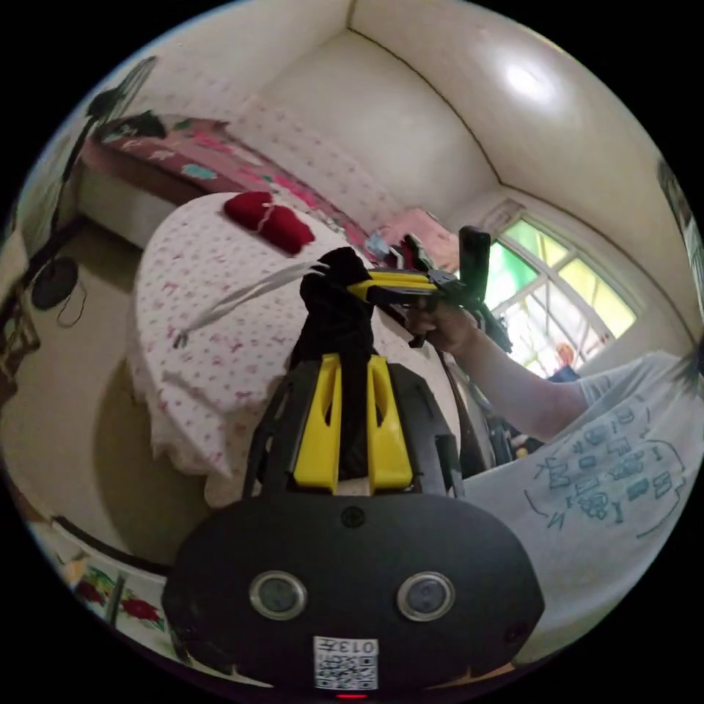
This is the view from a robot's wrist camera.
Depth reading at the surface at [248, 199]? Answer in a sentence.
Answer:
The range from the camera to the surface at [248, 199] is 454 millimetres.
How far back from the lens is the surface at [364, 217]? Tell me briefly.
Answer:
The scene depth at the surface at [364, 217] is 2415 millimetres.
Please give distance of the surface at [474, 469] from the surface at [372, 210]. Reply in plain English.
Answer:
Straight-line distance, the surface at [474, 469] to the surface at [372, 210]: 2970 millimetres.
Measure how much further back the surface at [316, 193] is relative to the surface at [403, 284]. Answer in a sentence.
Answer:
The range offset of the surface at [316, 193] beyond the surface at [403, 284] is 1809 millimetres.
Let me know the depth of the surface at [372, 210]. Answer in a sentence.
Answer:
The z-distance from the camera to the surface at [372, 210] is 2344 millimetres.
